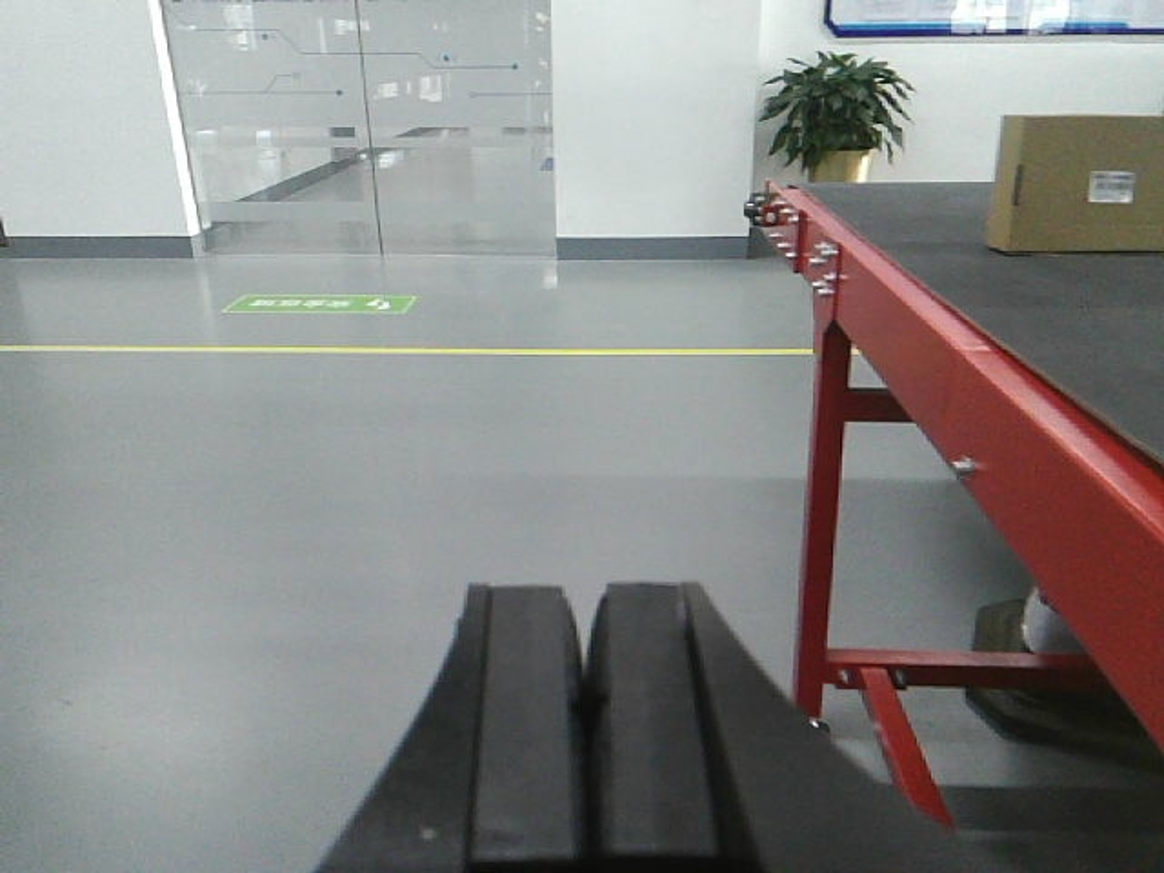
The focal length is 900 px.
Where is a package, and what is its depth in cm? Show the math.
Pixel: (1073, 182)
Opposite edges: (1074, 115), (1074, 251)
Size in pixels = 251 - 115 = 136 px
Physical size ≈ 14.8 cm
Depth = focal length × physical size / size in pixels = 900 × 14.8 / 136 = 97.9 cm
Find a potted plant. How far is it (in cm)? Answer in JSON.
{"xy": [833, 102], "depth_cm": 389.9}
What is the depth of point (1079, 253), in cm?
101.9
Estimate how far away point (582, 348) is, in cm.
309.9
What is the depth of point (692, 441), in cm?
237.5
